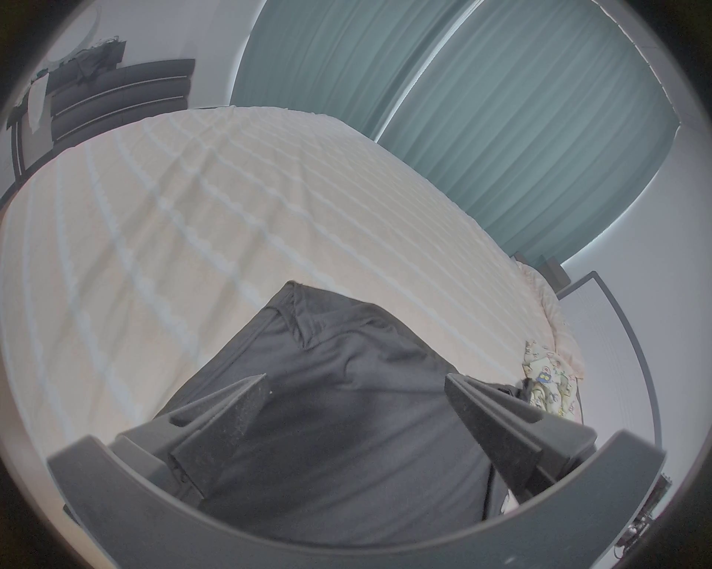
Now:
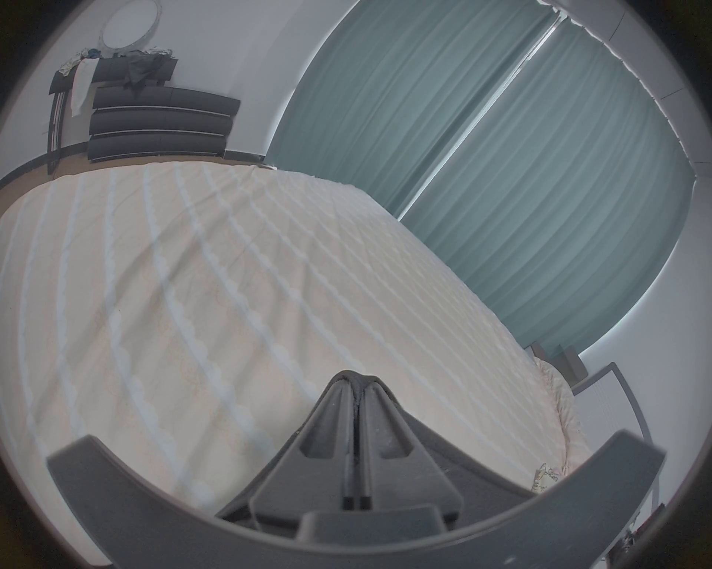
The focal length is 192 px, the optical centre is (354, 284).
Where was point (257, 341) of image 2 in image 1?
[276, 202]
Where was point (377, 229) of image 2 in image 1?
[354, 145]
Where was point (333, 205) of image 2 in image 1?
[310, 128]
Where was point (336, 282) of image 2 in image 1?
[326, 174]
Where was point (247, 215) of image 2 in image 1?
[243, 138]
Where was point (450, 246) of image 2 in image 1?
[428, 162]
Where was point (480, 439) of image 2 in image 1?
[464, 291]
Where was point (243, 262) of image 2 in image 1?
[251, 163]
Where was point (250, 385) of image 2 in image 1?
[277, 224]
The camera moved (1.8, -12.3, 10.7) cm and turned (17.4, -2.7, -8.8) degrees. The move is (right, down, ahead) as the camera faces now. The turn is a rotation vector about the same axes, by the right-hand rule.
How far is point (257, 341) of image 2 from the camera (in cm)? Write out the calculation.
Same point in image 1: (276, 202)
Lens distortion: too large to triangulate
Estimated depth ≈ 20.6 cm
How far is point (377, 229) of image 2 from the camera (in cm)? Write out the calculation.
Same point in image 1: (354, 145)
Lens distortion: too large to triangulate
Estimated depth ≈ 71.1 cm
